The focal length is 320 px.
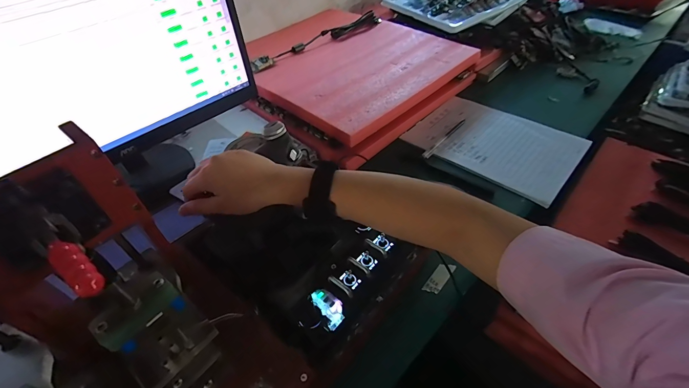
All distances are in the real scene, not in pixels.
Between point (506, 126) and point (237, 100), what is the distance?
0.538 metres

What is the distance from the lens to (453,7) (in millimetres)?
795

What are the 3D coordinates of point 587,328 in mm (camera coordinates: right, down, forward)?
(179, 99, 237)

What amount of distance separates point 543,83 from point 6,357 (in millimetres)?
970

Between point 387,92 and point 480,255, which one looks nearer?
point 480,255

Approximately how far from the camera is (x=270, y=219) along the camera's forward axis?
416 mm

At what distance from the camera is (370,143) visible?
57.9cm

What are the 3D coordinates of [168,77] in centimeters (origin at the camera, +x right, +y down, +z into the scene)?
(-28.4, -18.8, 51.9)

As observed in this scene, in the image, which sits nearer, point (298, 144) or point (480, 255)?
point (480, 255)

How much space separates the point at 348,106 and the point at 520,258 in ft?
1.335

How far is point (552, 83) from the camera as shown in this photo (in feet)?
2.427

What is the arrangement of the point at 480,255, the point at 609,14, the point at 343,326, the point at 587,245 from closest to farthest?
the point at 587,245, the point at 480,255, the point at 343,326, the point at 609,14

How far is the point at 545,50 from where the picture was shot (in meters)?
0.797

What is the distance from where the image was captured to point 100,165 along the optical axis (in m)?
0.237

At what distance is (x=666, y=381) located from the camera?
0.197m

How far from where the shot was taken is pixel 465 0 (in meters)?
0.806

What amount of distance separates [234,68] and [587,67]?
2.616ft

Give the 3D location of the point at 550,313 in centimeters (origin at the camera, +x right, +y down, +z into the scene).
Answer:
(16.6, 9.6, 25.9)

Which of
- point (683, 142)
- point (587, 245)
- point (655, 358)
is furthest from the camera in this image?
point (683, 142)

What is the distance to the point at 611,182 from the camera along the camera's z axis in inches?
23.96

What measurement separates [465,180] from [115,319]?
505mm

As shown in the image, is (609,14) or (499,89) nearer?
(499,89)

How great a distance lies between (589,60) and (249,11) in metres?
0.843
